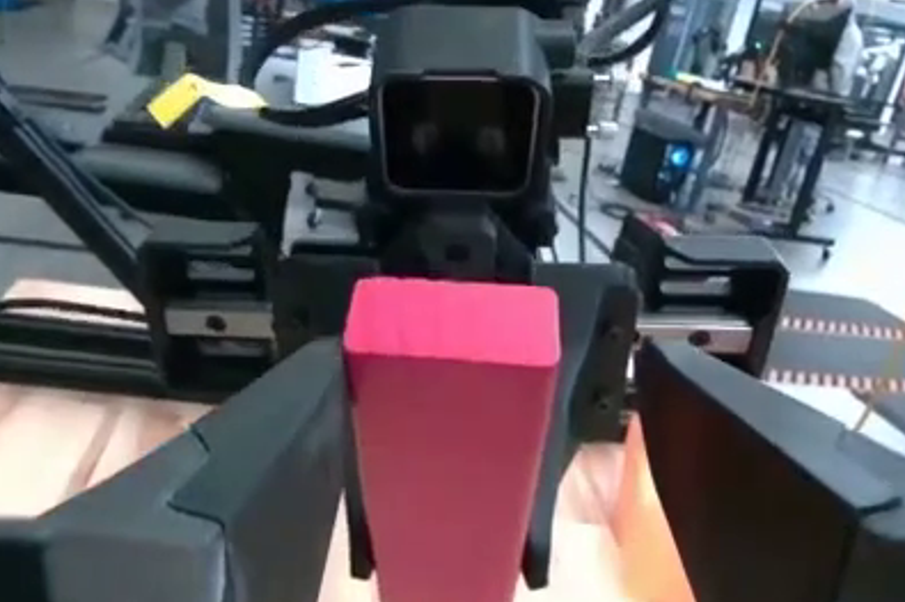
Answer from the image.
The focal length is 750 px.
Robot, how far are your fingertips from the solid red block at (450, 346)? 0.01 meters
